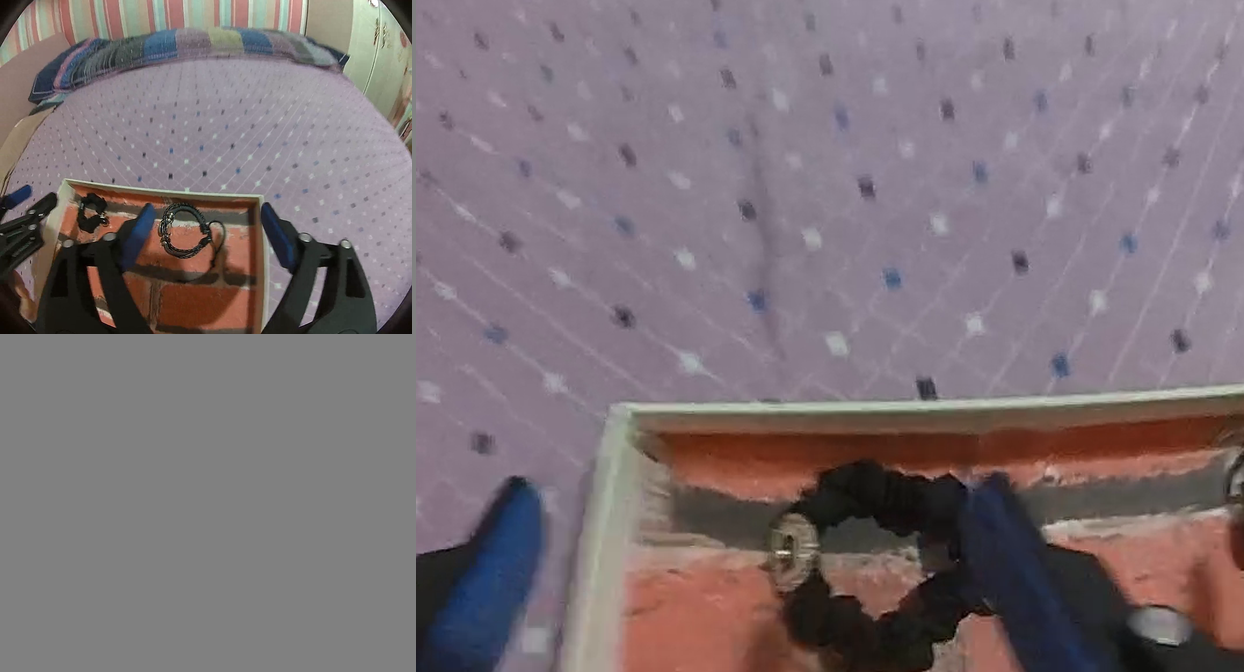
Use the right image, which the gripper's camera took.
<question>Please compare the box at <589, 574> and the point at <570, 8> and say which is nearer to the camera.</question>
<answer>Pretty sure it's the box at <589, 574>.</answer>
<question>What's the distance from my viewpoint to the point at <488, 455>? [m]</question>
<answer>About 0.235 m.</answer>
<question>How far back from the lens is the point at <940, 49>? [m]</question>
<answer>0.383 m.</answer>
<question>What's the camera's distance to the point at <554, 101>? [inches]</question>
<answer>Around 14.4 in.</answer>
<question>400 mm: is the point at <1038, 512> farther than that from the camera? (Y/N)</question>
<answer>N</answer>
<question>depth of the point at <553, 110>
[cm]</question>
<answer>It's about 36.0 cm away.</answer>
